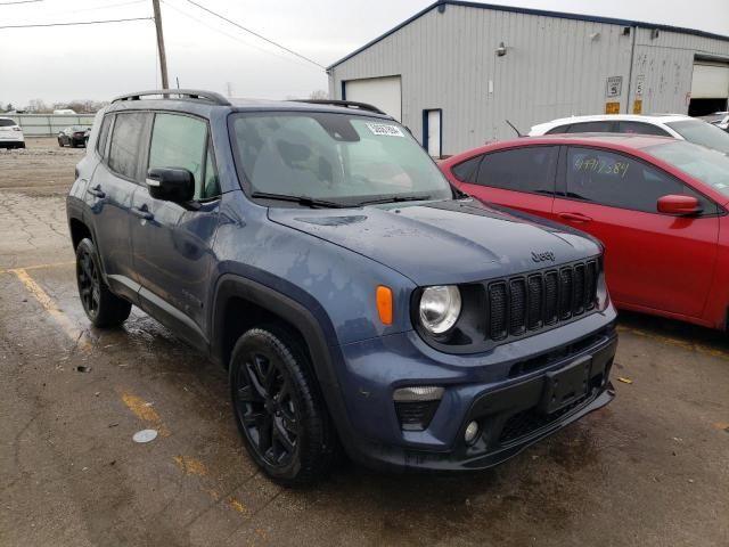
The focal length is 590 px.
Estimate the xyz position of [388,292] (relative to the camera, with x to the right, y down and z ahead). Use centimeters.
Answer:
(9, 7, 222)

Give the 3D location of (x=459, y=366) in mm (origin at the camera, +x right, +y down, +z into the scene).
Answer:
(355, 347, 2193)

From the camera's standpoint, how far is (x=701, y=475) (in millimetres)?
2912

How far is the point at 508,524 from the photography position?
2.56 m

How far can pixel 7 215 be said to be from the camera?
11.3 metres

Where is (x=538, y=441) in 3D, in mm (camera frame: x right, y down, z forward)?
(727, 703, 2455)

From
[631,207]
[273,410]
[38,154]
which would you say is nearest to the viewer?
[273,410]

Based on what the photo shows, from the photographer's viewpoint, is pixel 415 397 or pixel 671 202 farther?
pixel 671 202

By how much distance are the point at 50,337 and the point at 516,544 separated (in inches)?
160

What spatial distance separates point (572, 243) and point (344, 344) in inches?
50.7

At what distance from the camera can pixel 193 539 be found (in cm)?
247

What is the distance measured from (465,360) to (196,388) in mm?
2312

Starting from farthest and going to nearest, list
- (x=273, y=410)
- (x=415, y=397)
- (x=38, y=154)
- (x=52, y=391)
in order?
(x=38, y=154) > (x=52, y=391) > (x=273, y=410) > (x=415, y=397)

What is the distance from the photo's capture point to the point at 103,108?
16.2 ft

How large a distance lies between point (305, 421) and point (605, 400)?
145 cm

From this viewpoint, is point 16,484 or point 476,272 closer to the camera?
point 476,272

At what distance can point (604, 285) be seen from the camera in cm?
309

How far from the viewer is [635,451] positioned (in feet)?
10.3

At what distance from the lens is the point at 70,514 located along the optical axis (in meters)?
2.64

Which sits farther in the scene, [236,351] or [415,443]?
[236,351]

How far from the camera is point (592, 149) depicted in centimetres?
501

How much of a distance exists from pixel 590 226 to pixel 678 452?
2155mm

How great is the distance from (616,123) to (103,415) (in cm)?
818
